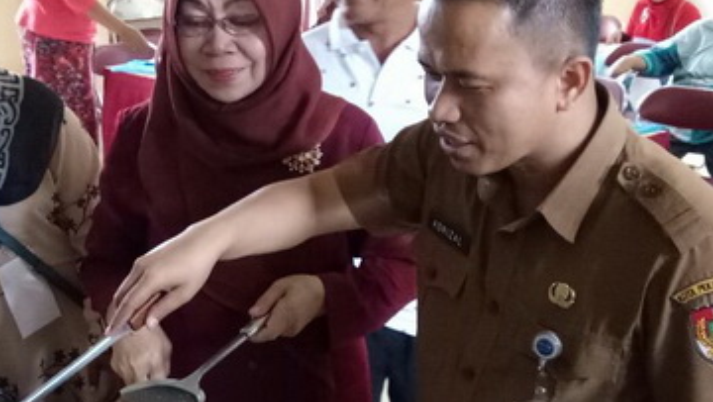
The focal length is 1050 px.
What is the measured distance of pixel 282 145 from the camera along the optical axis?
58.0 inches

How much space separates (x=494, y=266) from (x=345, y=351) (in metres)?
0.43

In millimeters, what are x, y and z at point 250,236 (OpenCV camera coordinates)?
(-128, 43, 1249)

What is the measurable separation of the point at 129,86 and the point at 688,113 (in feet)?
7.76

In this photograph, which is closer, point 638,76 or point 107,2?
point 638,76

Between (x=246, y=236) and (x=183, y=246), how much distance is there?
0.28 feet

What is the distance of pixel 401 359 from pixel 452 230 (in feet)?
2.90

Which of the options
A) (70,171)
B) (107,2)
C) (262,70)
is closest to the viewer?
(262,70)

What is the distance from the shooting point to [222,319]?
1498 mm

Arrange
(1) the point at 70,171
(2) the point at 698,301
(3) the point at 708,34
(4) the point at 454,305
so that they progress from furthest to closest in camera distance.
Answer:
(3) the point at 708,34, (1) the point at 70,171, (4) the point at 454,305, (2) the point at 698,301

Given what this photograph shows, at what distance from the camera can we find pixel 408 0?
2200 mm

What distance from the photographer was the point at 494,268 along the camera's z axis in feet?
3.83

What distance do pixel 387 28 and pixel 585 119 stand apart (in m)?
1.14

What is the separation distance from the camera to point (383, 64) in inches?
87.0

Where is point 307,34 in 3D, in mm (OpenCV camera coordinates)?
(-110, -366, 2341)

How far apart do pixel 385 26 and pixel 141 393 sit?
118 centimetres

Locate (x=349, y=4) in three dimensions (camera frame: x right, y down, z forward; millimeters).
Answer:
(-17, -398, 2172)

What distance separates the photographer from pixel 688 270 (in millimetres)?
1013

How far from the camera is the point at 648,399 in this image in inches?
43.7

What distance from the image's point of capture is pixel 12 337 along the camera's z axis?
1.76 meters

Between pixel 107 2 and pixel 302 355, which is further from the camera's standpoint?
pixel 107 2

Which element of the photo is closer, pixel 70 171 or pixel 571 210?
pixel 571 210

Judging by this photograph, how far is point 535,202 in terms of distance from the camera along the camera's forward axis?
3.72 feet
